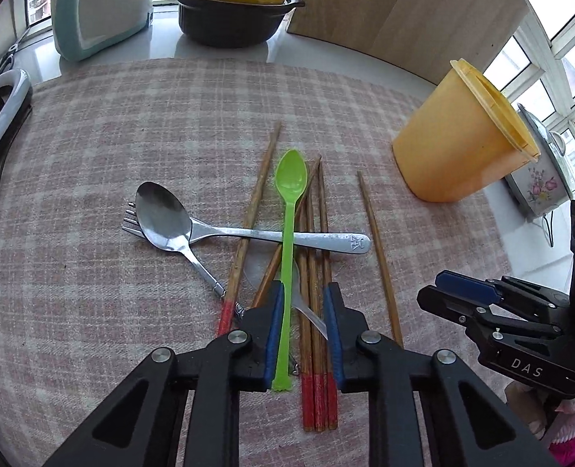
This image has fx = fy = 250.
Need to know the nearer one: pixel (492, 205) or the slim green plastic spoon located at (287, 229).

slim green plastic spoon located at (287, 229)

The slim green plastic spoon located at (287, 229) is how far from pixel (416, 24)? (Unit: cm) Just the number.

51.1

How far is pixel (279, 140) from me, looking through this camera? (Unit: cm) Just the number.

22.4

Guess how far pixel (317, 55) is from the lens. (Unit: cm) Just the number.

32.3

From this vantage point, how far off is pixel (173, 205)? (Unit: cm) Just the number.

16.0

